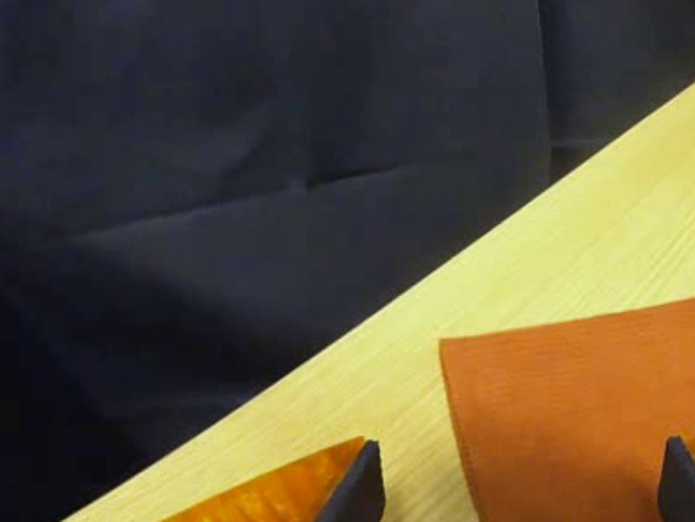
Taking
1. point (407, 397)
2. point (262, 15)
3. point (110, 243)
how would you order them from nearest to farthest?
point (407, 397) → point (262, 15) → point (110, 243)

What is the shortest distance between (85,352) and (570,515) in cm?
63.7

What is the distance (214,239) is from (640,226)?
1.443ft

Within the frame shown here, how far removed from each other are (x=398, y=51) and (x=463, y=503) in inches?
18.07

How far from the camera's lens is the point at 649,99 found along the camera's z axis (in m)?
0.516

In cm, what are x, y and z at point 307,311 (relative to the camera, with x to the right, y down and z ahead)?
(-4.7, 6.4, 64.8)

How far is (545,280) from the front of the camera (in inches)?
9.11

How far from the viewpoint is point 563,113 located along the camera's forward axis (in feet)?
1.786

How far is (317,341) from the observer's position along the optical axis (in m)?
0.673

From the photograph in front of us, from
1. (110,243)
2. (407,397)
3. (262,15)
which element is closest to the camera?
(407,397)

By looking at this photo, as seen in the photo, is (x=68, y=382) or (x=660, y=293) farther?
(x=68, y=382)

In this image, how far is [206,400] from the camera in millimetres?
707

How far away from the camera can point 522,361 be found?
0.651ft

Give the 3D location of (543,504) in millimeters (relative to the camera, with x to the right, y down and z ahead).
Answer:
(53, 85, 152)

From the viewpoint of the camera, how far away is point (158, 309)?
623 mm

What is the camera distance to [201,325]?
64.1cm

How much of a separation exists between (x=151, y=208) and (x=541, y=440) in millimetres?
484

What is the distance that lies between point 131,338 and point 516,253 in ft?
1.722

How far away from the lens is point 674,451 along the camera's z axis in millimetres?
123

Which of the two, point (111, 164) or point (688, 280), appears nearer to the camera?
point (688, 280)

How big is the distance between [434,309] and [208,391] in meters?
0.540

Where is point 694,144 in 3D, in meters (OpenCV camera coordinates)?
(0.211, -0.083, 0.299)
